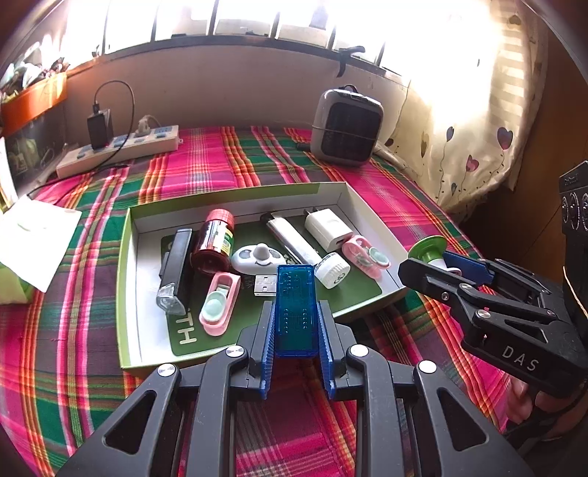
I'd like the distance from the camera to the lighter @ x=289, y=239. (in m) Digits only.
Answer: 0.21
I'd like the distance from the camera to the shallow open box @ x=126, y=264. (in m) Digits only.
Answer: 0.14
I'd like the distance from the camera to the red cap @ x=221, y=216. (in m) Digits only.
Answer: 0.19
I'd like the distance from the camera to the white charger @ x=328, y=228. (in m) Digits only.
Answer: 0.22
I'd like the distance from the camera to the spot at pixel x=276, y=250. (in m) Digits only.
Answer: 0.20
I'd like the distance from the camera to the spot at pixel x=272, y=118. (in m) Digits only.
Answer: 0.48
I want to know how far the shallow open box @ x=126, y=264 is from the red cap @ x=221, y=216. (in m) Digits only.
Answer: 0.09
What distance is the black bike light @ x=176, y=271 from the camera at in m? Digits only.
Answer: 0.14
